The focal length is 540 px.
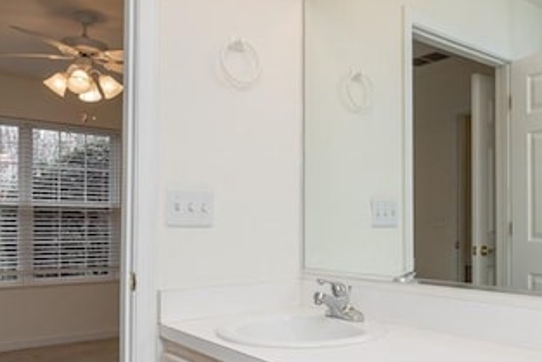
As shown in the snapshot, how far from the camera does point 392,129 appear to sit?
1.93m

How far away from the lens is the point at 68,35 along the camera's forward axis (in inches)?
166

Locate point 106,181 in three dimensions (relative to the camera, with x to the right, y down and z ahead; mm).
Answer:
(-1652, 14, 5841)

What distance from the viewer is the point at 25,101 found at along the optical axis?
5.44 m

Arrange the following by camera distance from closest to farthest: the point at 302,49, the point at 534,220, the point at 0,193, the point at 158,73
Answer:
the point at 534,220 → the point at 158,73 → the point at 302,49 → the point at 0,193

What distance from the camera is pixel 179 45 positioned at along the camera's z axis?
1.87 m

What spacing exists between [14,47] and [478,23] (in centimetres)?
403

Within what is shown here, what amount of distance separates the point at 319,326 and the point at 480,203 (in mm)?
668

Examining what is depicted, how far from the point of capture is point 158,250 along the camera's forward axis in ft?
5.86

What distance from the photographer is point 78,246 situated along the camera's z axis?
18.8 feet

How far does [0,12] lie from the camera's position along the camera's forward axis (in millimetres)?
3871

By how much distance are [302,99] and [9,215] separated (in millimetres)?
4132

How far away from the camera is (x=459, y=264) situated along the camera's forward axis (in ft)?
5.06

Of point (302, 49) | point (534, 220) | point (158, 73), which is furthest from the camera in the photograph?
point (302, 49)

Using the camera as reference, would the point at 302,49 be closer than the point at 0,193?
Yes

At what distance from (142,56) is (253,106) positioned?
0.43m

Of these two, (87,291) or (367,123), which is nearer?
(367,123)

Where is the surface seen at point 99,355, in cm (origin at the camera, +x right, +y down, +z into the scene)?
(-148, 156, 493)

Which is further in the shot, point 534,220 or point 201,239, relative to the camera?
point 201,239

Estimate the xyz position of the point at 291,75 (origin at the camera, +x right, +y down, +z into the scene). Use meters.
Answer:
(0.09, -0.41, 2.14)

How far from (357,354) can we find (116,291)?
4902 millimetres

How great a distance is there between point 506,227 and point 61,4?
3204mm

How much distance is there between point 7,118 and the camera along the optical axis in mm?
5371
